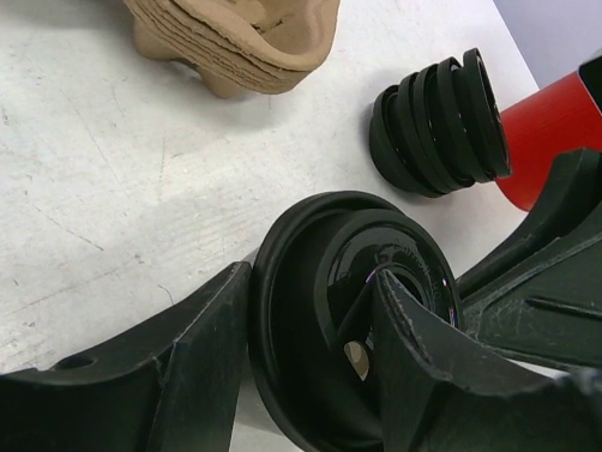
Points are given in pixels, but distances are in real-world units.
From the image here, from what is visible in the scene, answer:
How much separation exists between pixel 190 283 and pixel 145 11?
0.123 m

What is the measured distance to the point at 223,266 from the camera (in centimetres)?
24.1

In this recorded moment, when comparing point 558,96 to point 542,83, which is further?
point 542,83

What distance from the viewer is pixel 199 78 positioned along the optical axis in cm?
26.9

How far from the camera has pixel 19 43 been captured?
0.216 metres

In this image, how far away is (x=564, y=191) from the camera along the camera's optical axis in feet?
0.691

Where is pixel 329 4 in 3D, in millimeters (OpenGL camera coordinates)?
(15, 118, -249)

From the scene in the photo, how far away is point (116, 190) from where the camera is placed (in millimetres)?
221

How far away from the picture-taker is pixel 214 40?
20.6cm

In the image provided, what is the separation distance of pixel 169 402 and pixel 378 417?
2.93 inches

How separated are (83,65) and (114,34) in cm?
2.8

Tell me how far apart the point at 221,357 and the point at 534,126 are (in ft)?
1.280

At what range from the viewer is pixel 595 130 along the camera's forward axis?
369 mm

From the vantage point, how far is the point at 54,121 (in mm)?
214

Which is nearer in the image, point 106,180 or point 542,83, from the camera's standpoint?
point 106,180

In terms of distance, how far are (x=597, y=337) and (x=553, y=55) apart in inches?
22.65

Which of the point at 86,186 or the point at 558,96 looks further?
the point at 558,96

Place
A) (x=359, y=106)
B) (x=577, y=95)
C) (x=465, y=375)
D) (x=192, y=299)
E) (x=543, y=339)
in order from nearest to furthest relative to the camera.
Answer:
(x=465, y=375), (x=192, y=299), (x=543, y=339), (x=359, y=106), (x=577, y=95)

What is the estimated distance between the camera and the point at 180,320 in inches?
3.88

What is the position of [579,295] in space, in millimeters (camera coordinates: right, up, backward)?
(106, -26, -173)

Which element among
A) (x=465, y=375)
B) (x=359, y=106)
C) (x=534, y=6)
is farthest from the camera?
(x=534, y=6)

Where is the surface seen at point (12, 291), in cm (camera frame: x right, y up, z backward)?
(-11.0, -2.5, -18.5)
